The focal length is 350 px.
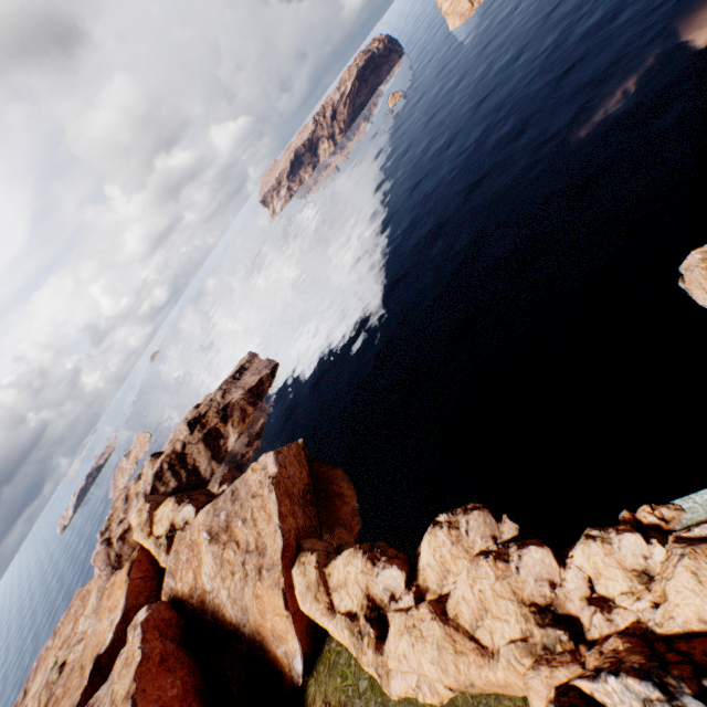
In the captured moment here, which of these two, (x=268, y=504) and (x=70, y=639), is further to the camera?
(x=70, y=639)

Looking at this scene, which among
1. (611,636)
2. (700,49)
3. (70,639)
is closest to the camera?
(611,636)

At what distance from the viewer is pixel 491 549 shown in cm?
2542

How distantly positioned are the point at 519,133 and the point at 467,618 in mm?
62555

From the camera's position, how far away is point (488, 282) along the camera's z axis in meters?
42.4

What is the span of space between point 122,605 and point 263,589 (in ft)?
111

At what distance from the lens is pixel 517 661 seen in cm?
1956

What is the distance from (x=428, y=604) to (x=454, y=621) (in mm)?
2110

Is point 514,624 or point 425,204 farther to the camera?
point 425,204

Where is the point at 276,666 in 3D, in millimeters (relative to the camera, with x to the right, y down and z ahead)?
(-7289, 29734, 33562)

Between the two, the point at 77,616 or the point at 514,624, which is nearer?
the point at 514,624

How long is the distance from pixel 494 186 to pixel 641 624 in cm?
5184

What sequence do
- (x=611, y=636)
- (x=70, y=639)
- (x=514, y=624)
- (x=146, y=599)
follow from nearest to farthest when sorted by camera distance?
(x=611, y=636)
(x=514, y=624)
(x=146, y=599)
(x=70, y=639)

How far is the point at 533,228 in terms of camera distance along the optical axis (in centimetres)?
4159

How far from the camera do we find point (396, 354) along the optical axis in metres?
48.8

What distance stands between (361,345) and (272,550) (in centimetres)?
3112

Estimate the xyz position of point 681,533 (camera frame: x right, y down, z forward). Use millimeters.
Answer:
(17214, 9434, 18578)

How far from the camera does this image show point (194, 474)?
73.8 m

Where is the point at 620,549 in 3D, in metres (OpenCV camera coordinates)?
(15.22, 11.19, 20.17)

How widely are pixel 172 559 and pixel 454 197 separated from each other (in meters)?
70.4

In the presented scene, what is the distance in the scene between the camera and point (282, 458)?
144 ft

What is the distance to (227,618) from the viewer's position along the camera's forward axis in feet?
130

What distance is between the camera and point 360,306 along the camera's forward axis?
6400cm
